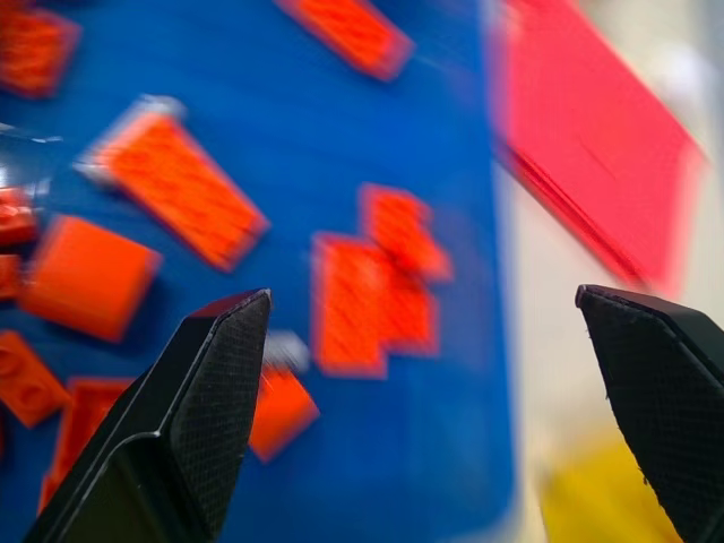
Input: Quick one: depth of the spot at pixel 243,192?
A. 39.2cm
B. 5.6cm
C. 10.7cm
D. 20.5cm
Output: D.
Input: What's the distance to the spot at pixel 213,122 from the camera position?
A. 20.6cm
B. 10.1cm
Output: A.
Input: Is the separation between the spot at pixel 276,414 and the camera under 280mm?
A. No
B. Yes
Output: B.
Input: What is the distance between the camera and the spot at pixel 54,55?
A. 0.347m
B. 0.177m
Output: B.
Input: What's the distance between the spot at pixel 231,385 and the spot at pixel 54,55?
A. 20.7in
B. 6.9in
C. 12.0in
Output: B.
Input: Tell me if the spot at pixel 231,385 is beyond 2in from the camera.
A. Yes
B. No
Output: A.
